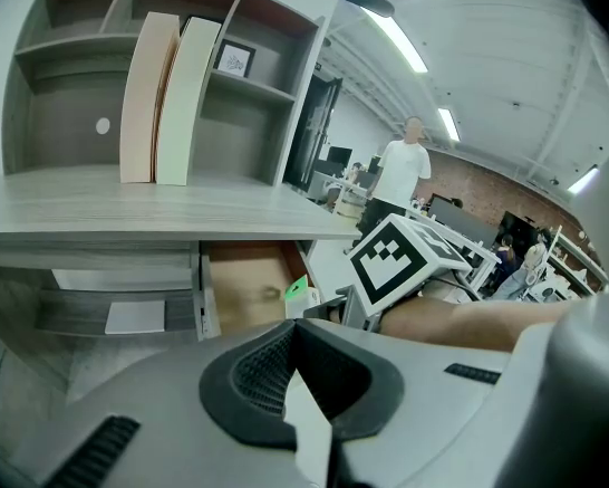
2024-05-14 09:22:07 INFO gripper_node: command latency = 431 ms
In this picture, how far from the camera is the box located at column 298, row 290, in inches?
The depth is 11.1 inches.
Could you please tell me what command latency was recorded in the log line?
The recorded command latency was 431 ms.
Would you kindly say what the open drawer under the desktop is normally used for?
It is normally used for storing small items.
Say how far point column 395, row 128 is from the box located at column 298, row 290. I need it in inches.
Just about 201.6 inches.
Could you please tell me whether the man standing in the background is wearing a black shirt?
No, his shirt is white.
what depth is the drawer located at column 244, row 286 at
I need it in inches.
12.1 inches.
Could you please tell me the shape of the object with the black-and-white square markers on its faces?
It is shaped like a cube.
